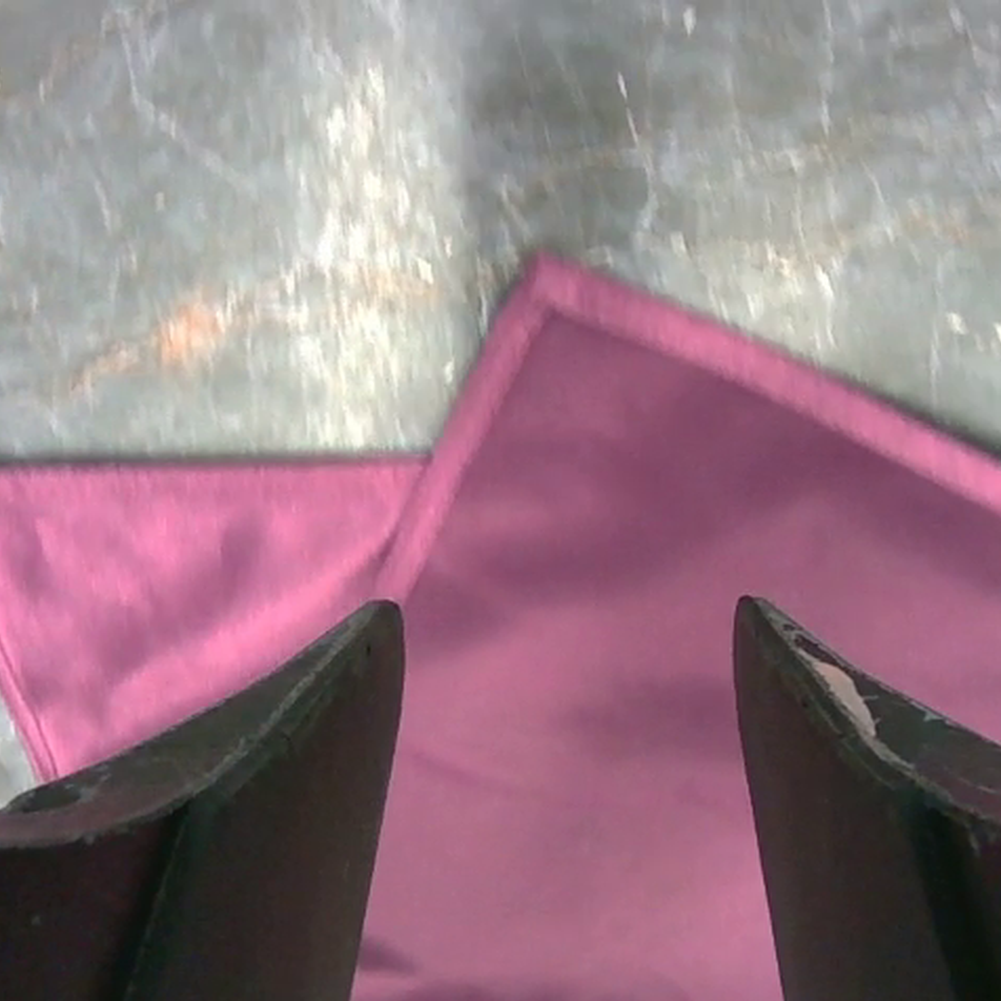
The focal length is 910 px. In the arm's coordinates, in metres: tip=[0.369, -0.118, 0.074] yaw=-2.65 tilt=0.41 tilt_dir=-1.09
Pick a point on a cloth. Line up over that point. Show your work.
Cloth: pixel (663, 474)
Spot straight below the gripper: (565, 469)
Gap right in the picture ≈ 0.022 m
Gap up in the picture ≈ -0.002 m
Picture right, in the arm's axes = (cos(yaw), sin(yaw)) = (cos(-2.65), sin(-2.65)) = (-0.882, -0.472)
Picture up, in the arm's axes = (-sin(yaw), cos(yaw)) = (0.472, -0.882)
Move = gap right × picture right + gap up × picture up = 0.022 × (-0.882, -0.472) + (-0.002) × (0.472, -0.882) = (-0.020, -0.009) m
Target = tip + move = (0.369, -0.118) + (-0.020, -0.009) = (0.349, -0.127) m
Distance to move = √((-0.020)² + (-0.009)²) = 0.022 m
Already lined up (within 0.02 m)? 0.022 ≥ 0.02, so no
